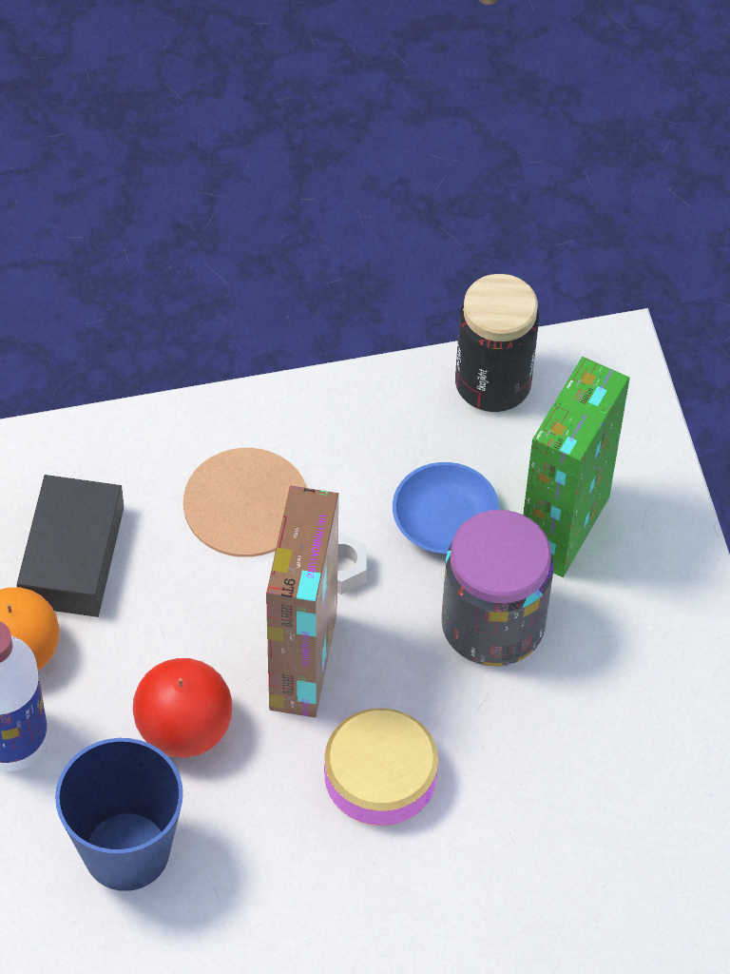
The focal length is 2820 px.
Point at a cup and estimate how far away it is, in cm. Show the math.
Position in the image: (121, 810)
Endpoints: (97, 881), (133, 739)
Span in the image = √((133 − 97)² + (881 − 739)²) = 146 px
Actual span ≈ 11.3 cm
Depth = focal length × actual span ÷ span in the image = 2820 × 11.3 ÷ 146 = 218.3 cm
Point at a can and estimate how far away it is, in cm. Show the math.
Position in the image: (380, 767)
Endpoints: (381, 708), (381, 825)
Span in the image = 825 − 708 = 117 px
Actual span ≈ 8.8 cm
Depth = focal length × actual span ÷ span in the image = 2820 × 8.8 ÷ 117 = 212.1 cm
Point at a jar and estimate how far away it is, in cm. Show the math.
Position in the image: (496, 342)
Endpoints: (458, 339), (535, 345)
Span in the image = √((535 − 458)² + (345 − 339)²) = 77 px
Actual span ≈ 6.1 cm
Depth = focal length × actual span ÷ span in the image = 2820 × 6.1 ÷ 77 = 223.4 cm
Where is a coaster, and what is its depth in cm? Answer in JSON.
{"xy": [240, 500], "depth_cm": 225.7}
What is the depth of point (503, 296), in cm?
223.0
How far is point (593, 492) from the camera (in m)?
2.19
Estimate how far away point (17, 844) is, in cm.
209.9
